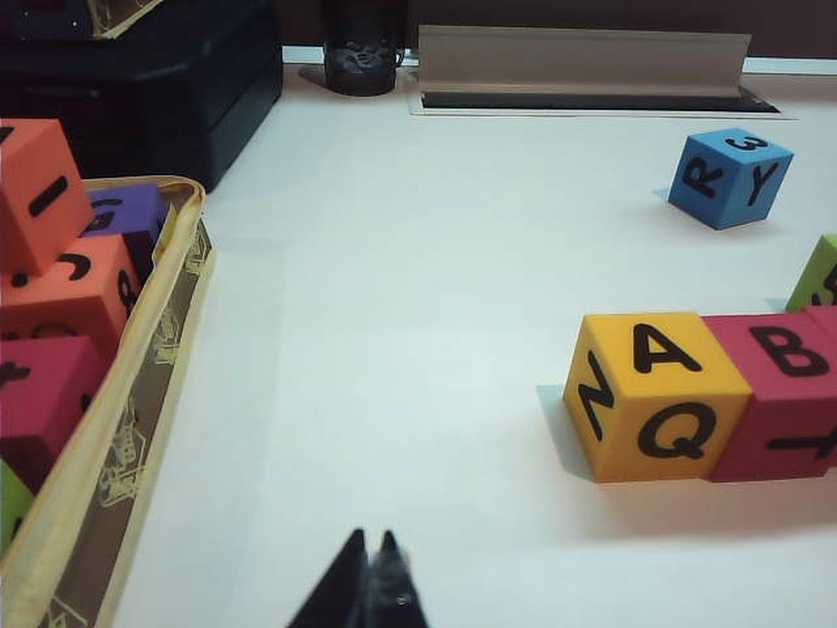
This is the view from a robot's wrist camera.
- To centre the yellow block seen at (655, 393), which direction would be productive to pan, left or right?
A: left
B: right
- B
- With y measured upward from the image's bottom edge, which of the lime-green block seen at (815, 288) or the blue cube seen at (730, 170) comes first when sorting by y ascending?
A: the lime-green block
B: the blue cube
- A
- When adding a border on one side to centre the yellow block seen at (655, 393), which side gets the border, right or left?
A: left
B: right
- B
- If a second camera were placed far out along the first camera's view direction, facing back at it, which object would it see as closer, the yellow block seen at (655, 393) or the blue cube seen at (730, 170)?
A: the yellow block
B: the blue cube
- B
- Looking at a transparency of this image from the side where it reads correctly, is the lime-green block seen at (815, 288) to the left or right?
A: right
B: left
- A
- Is it correct to say that the blue cube seen at (730, 170) sits nearer to the camera than the yellow block seen at (655, 393)?
A: yes
B: no
- B
